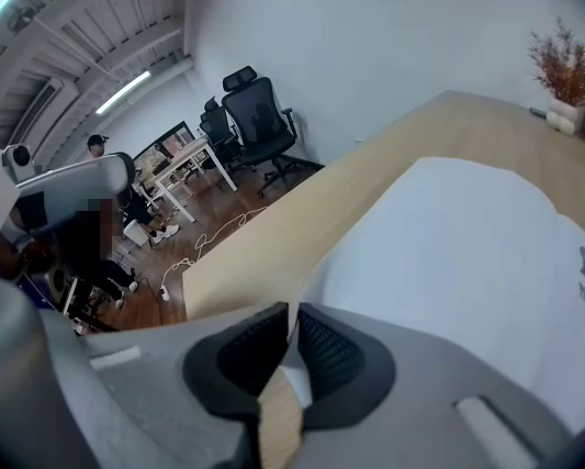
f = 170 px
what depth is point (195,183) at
3.097 meters.

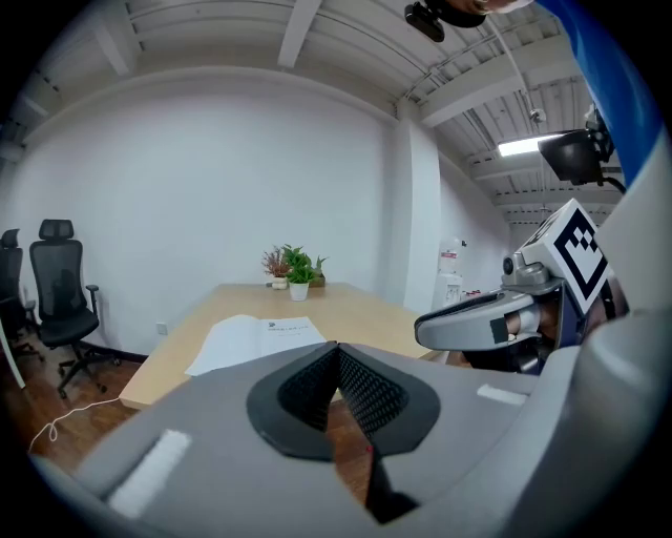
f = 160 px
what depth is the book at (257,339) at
0.396 meters.

